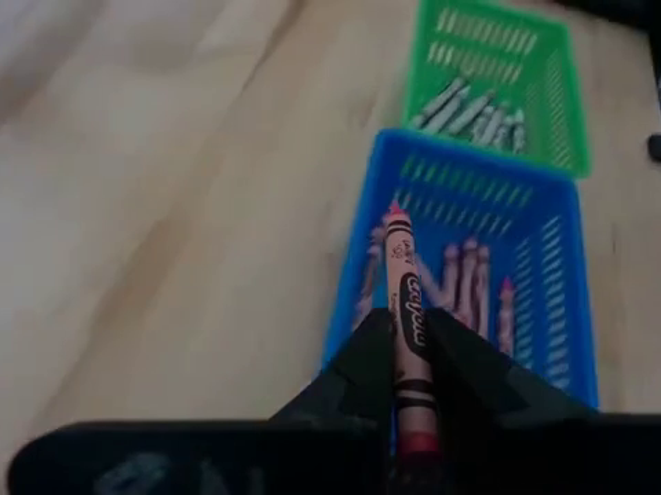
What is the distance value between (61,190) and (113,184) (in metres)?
0.03

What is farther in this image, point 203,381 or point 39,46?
point 39,46

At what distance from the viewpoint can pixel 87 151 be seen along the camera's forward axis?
28.0cm

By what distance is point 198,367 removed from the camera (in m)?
0.22

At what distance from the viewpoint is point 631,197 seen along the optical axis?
1.034 feet

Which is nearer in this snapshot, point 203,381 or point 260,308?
point 203,381

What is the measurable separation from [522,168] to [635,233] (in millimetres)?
130

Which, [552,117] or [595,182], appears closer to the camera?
[552,117]

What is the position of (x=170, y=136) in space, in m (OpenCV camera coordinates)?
(-0.101, -0.070, 0.293)

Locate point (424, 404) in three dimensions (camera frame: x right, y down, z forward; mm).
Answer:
(17, 28, 78)

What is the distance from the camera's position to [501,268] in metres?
0.27

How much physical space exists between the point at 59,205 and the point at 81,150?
4.0 centimetres

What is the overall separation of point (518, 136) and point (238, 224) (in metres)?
0.21

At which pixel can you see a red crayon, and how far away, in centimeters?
(406,315), 9.7 centimeters

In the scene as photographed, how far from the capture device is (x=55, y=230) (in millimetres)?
252

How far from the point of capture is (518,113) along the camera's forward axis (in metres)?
0.33

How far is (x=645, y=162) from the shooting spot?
13.24 inches

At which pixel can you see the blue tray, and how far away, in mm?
[547, 281], 229 mm

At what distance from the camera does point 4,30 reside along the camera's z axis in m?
0.32
